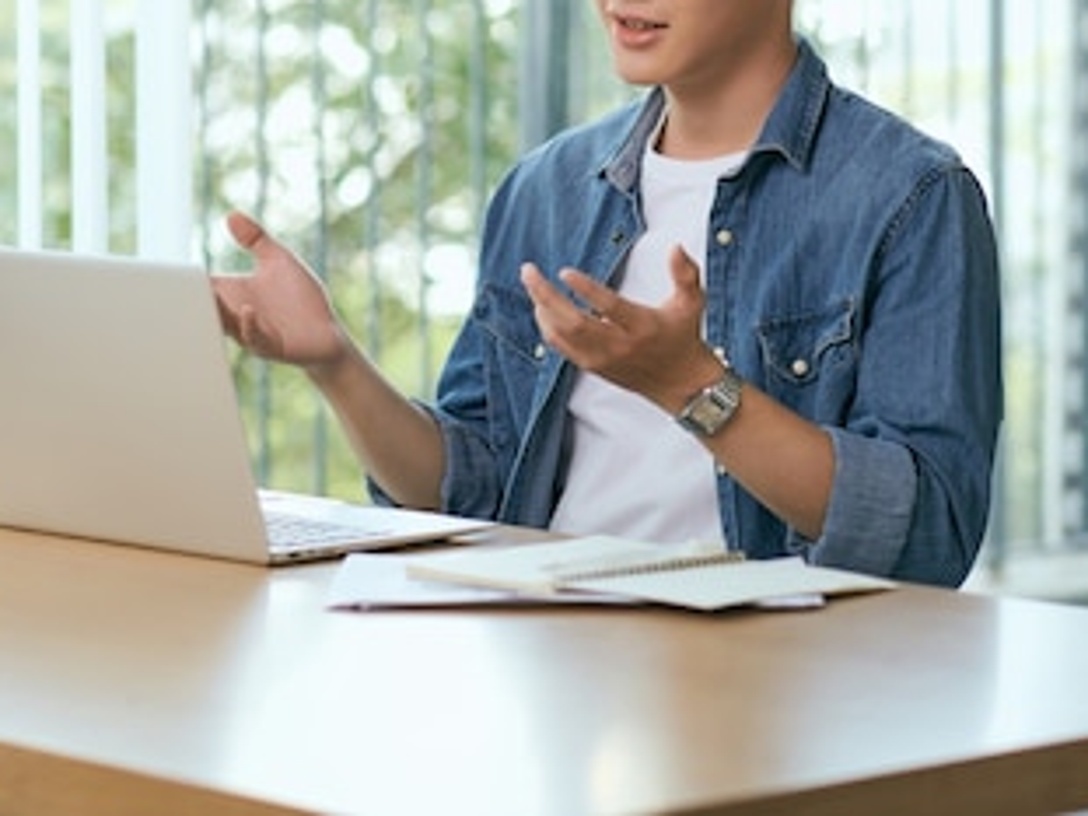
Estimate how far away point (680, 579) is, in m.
3.551
